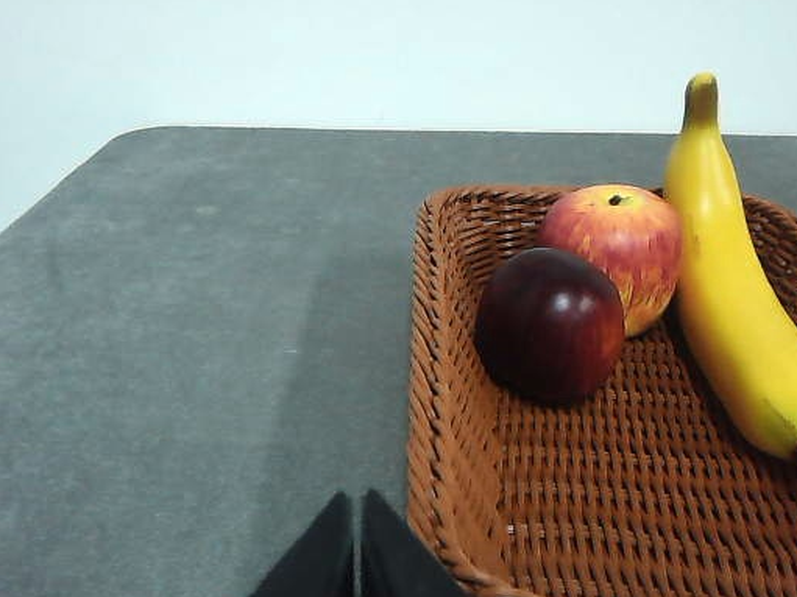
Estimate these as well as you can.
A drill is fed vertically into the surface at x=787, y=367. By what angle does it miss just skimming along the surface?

80 degrees.

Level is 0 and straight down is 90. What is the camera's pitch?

29 degrees.

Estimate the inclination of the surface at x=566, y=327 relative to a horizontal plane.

59 degrees.

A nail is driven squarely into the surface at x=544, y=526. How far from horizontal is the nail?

87 degrees.

